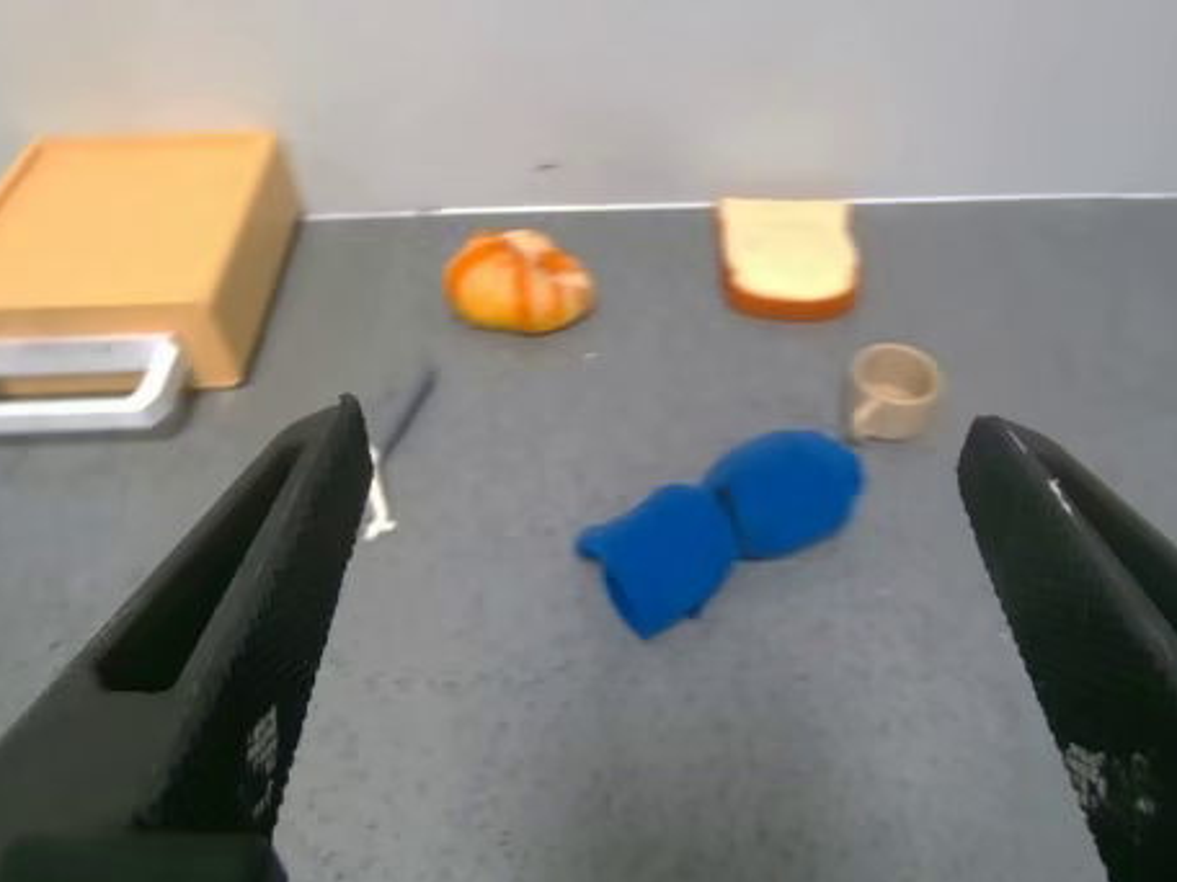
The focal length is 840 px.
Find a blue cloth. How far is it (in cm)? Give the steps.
Location: (667, 550)
Endpoints: (609, 589), (725, 522)
Apparent size = sqrt((725 - 609)^2 + (589 - 522)^2) = 134 px
Actual size: about 7.0 cm
Distance = focal length * actual size / apparent size = 840 * 7.0 / 134 = 43.9 cm
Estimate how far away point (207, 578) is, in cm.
9.0
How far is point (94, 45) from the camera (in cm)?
60.1
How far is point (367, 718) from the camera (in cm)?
42.7
